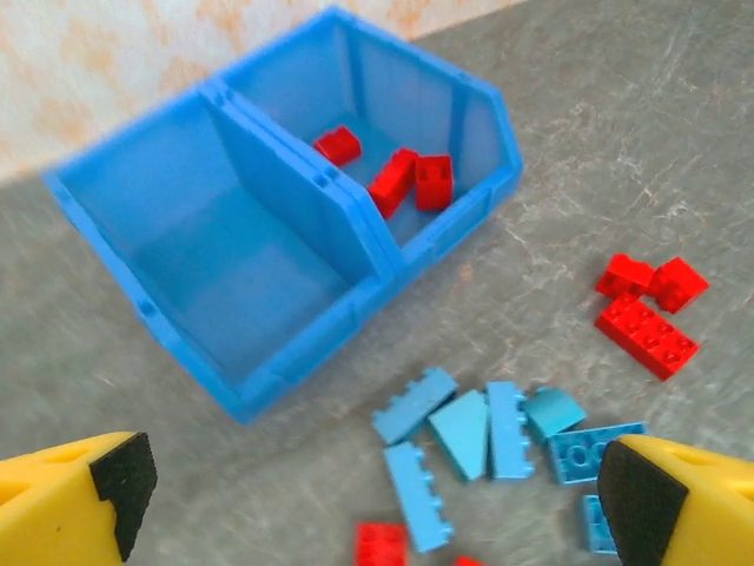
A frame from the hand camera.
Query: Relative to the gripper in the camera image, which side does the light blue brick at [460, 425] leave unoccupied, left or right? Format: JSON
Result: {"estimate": "left"}
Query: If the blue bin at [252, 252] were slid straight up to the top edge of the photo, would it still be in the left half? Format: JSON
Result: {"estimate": "yes"}
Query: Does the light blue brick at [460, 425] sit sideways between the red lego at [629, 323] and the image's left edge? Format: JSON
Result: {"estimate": "yes"}
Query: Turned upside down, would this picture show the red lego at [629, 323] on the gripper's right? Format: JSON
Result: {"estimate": "no"}
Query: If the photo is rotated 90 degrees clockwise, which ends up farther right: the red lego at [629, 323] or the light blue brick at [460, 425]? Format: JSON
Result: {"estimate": "the red lego"}
